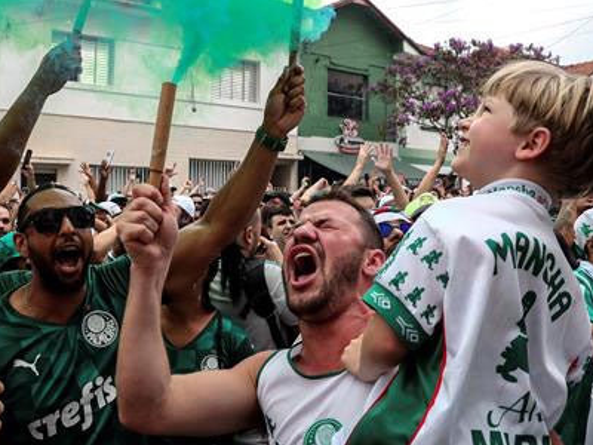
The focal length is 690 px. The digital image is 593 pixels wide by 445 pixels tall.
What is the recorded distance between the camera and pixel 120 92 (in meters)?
2.74

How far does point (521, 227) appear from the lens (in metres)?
1.69

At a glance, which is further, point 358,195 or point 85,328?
point 358,195

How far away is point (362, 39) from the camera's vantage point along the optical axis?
85.4 ft

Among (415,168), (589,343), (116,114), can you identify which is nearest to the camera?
(589,343)

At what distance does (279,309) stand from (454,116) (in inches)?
853

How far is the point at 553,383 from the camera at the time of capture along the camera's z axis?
5.73 feet

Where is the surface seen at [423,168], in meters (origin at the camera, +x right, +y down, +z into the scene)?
(5.15, -2.22, 28.44)

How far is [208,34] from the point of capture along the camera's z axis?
232 centimetres

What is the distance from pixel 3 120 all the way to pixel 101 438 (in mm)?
1192

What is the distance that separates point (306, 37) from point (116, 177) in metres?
7.25

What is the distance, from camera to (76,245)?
9.26 ft

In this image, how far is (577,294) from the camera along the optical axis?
71.8 inches

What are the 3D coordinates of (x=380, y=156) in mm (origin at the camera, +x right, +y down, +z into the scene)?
(956, -759, 7954)

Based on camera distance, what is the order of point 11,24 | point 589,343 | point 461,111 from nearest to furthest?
1. point 589,343
2. point 11,24
3. point 461,111

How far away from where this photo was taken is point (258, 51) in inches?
105

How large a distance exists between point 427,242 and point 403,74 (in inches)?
951

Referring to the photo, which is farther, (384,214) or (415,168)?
(415,168)

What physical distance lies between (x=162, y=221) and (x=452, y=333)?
854 millimetres

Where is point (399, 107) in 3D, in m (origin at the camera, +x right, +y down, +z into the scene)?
(3.79, -4.25, 25.63)

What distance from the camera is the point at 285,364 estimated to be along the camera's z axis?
2.26 m

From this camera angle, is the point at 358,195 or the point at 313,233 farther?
the point at 358,195

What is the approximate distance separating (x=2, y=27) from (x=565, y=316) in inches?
78.4
